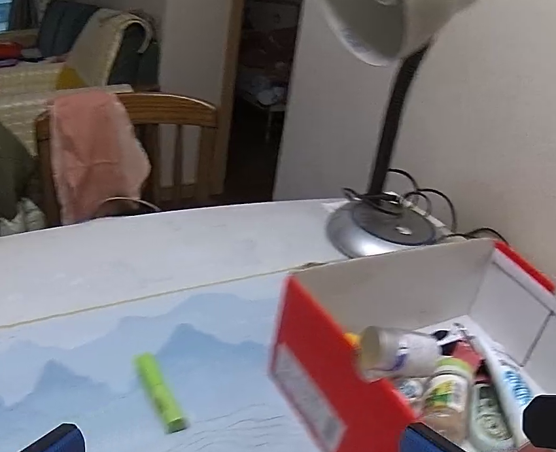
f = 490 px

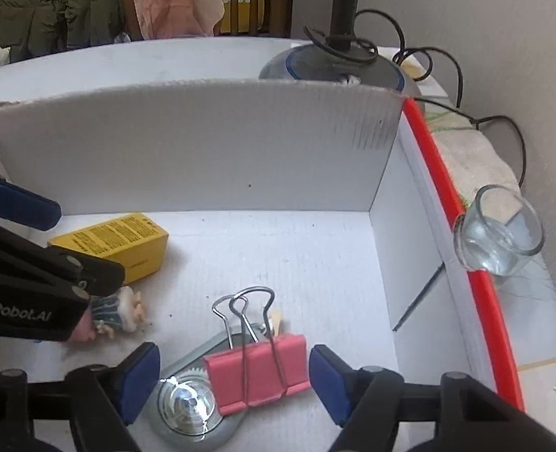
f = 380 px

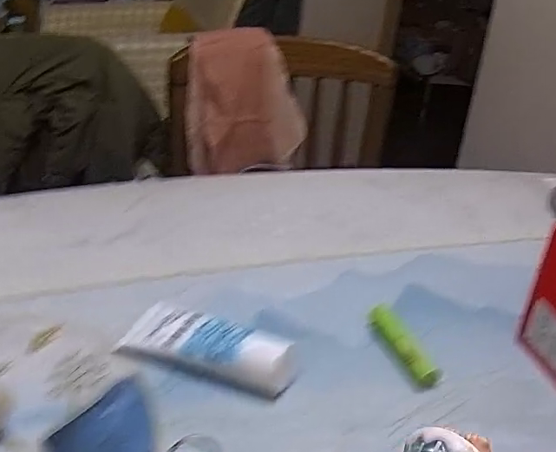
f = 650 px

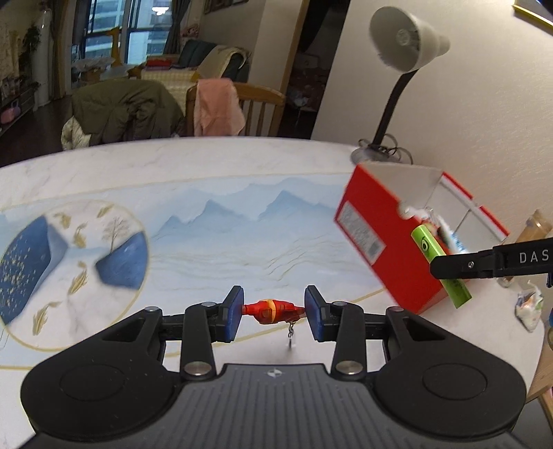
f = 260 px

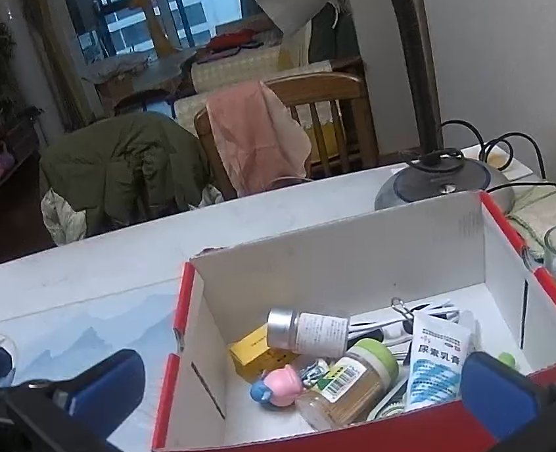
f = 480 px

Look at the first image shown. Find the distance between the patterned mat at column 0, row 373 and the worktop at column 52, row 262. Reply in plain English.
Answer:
Around 186 millimetres, point to point.
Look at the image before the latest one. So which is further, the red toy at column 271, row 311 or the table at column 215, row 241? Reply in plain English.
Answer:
The table is the farther one.
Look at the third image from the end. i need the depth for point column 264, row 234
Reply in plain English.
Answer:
Looks like 616 millimetres.
